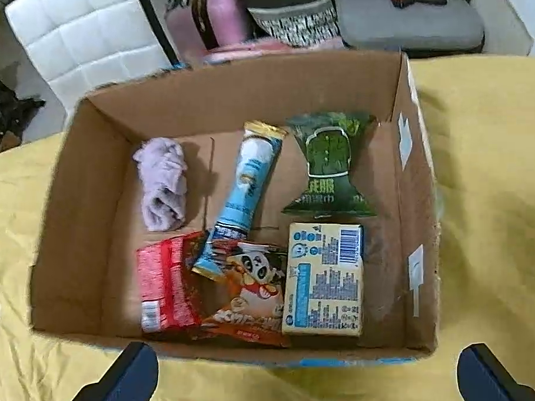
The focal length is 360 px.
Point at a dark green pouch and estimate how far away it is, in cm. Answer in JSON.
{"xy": [330, 139], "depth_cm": 33.3}
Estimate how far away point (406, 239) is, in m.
0.317
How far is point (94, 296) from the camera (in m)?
0.349
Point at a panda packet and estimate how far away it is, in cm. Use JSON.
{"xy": [255, 268], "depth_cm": 31.8}
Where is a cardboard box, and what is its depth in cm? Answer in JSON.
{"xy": [85, 284], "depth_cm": 33.5}
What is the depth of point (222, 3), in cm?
89.2
